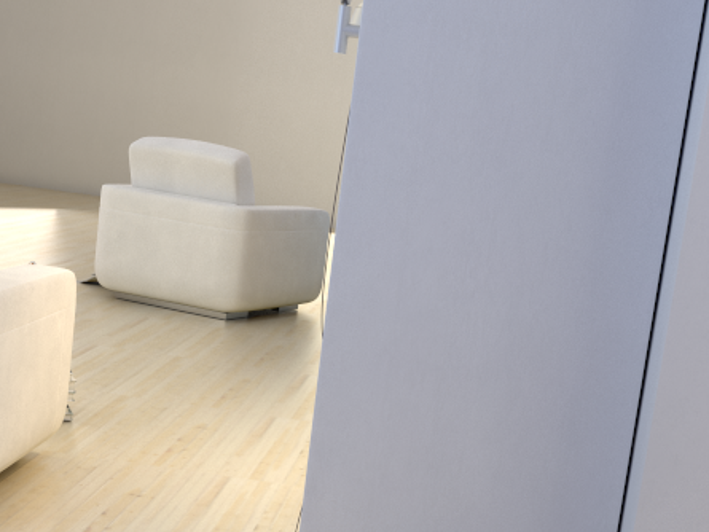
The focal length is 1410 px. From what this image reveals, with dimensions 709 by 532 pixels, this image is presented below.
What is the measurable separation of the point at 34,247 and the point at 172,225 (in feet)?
7.56

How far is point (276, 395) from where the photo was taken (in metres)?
5.45

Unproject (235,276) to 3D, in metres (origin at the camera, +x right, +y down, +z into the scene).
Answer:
(-0.59, 0.05, 7.02)

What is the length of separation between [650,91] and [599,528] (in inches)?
38.2

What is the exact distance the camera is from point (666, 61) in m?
3.03

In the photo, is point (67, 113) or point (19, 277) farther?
point (67, 113)

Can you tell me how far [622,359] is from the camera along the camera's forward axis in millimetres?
3093

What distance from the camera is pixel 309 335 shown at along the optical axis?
23.0 ft

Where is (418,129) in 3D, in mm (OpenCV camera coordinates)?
(139, -292, 3090)

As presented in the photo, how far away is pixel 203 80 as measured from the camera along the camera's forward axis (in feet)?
44.6

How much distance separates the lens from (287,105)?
44.5 feet

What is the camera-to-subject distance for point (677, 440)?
2.91 meters

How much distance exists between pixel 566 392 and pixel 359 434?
474mm

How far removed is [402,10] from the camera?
3072mm

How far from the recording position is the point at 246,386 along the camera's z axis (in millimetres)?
5558

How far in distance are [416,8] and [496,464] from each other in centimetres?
101

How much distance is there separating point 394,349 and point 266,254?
4.08m

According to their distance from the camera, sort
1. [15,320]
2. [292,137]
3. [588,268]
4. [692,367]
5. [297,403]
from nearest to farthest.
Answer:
[692,367] < [588,268] < [15,320] < [297,403] < [292,137]

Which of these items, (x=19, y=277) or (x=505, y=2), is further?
(x=19, y=277)

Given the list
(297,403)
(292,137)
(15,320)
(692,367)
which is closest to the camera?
(692,367)

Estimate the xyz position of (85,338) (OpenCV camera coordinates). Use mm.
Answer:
(-1160, 317, 6161)

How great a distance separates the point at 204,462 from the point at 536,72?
5.97ft

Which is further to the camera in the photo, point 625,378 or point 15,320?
point 15,320
